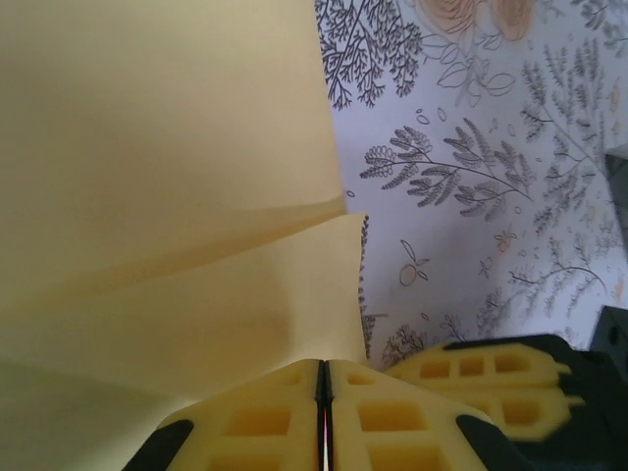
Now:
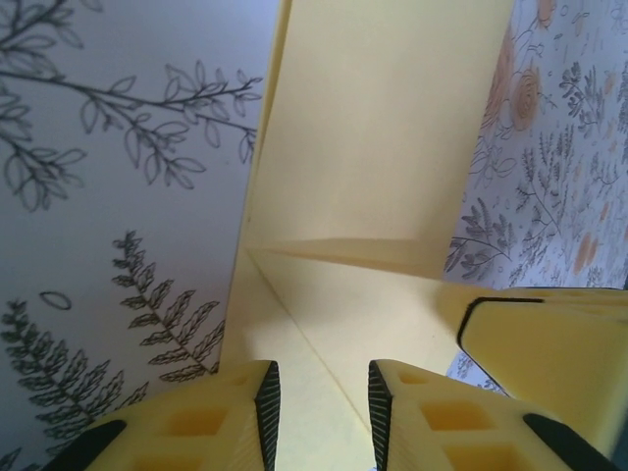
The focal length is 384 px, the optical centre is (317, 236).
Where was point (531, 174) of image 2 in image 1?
[541, 95]
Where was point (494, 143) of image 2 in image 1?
[474, 53]
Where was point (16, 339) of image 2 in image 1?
out of view
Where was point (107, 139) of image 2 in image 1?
out of view
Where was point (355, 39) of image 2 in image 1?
out of view
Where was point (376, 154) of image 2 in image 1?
[297, 51]
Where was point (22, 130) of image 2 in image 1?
out of view
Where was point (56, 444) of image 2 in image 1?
out of view
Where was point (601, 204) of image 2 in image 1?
out of view
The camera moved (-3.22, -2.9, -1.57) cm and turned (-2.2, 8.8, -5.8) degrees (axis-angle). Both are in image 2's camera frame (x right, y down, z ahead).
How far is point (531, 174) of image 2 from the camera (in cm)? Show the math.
In image 1: (541, 95)
Lens distortion: small
Corrected for the turn = (541, 95) rotated by (2.2, -8.8, 5.8) degrees = (483, 109)
Parallax in y = 109 − 174 = -65 px
Pixels from centre = 109 − 236 = -127 px
Depth = (focal length × move down − pixels from centre × move ahead) / parallax = (384 × (-2.9) − (-127) × (-1.57)) / (-65) = (-1113.6 − 199.39) / (-65) = -1312.99 / (-65) = 20.2 cm
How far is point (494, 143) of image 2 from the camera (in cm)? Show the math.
In image 1: (474, 53)
Lens distortion: small
Corrected for the turn = (474, 53) rotated by (2.2, -8.8, 5.8) degrees = (428, 58)
Parallax in y = 58 − 143 = -85 px
Pixels from centre = 58 − 236 = -178 px
Depth = (focal length × move down − pixels from centre × move ahead) / parallax = (384 × (-2.9) − (-178) × (-1.57)) / (-85) = (-1113.6 − 279.46) / (-85) = -1393.06 / (-85) = 16.4 cm
